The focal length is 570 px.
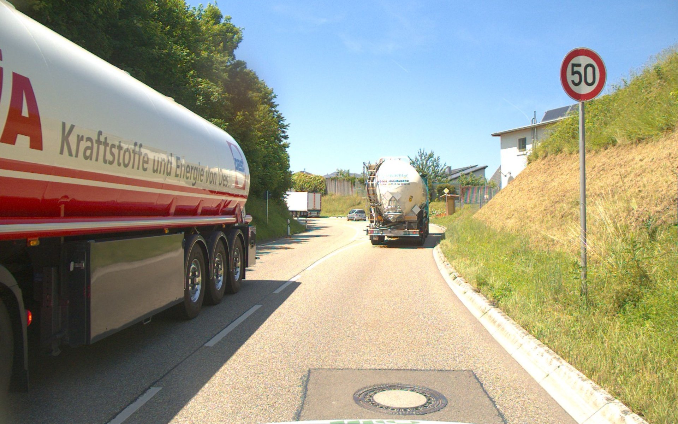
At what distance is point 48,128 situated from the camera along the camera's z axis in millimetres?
4470

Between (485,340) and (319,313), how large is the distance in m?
2.74

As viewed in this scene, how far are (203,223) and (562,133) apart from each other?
63.8 ft

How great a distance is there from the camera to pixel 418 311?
884 centimetres

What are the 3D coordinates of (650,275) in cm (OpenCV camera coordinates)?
(325, 67, 607)

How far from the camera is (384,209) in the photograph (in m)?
24.7

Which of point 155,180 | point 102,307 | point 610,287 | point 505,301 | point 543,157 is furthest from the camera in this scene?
point 543,157

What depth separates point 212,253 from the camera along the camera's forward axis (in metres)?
9.06

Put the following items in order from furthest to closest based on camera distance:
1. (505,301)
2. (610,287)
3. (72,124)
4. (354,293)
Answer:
(354,293) → (505,301) → (610,287) → (72,124)

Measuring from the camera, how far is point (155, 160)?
670 cm

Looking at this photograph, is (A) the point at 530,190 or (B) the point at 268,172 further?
(B) the point at 268,172

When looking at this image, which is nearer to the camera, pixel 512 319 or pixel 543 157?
pixel 512 319

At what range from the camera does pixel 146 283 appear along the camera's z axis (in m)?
6.21

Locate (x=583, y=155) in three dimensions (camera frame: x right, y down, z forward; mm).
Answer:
(8547, -1789, 20354)

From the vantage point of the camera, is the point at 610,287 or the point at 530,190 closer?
the point at 610,287

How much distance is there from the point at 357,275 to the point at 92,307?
28.8 feet

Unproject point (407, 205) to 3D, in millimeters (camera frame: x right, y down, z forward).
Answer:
(2725, -114, 24770)

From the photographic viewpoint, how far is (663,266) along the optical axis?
20.1 feet

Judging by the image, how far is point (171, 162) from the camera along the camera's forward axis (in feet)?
23.6

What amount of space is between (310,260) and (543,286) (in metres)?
11.0

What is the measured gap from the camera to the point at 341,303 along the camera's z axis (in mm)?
9605

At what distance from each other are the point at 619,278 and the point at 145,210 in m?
5.41

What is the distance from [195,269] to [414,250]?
54.3 feet
